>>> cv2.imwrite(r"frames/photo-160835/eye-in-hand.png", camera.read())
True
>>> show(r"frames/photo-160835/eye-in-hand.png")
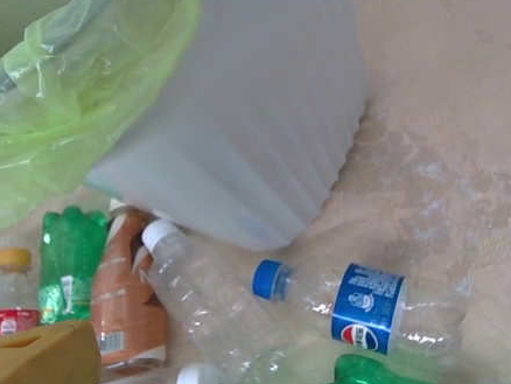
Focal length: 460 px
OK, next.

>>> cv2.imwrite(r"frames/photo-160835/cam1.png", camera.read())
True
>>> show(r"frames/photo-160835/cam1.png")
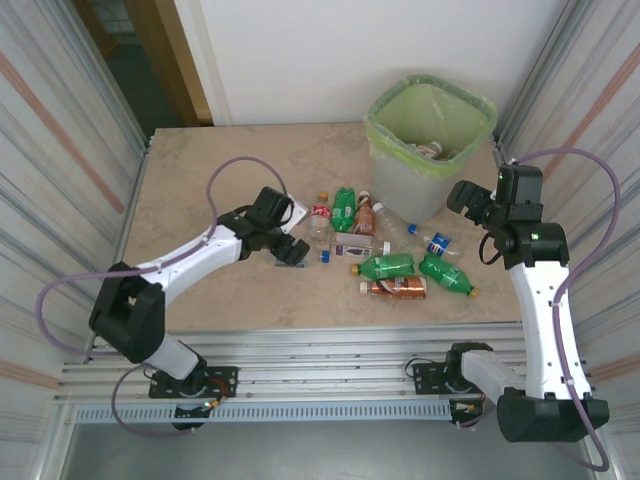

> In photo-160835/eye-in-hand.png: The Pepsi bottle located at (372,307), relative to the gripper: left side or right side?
Right.
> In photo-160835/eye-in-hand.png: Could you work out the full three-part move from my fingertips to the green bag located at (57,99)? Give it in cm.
7.3 cm left; 3.6 cm up; 5.1 cm forward.
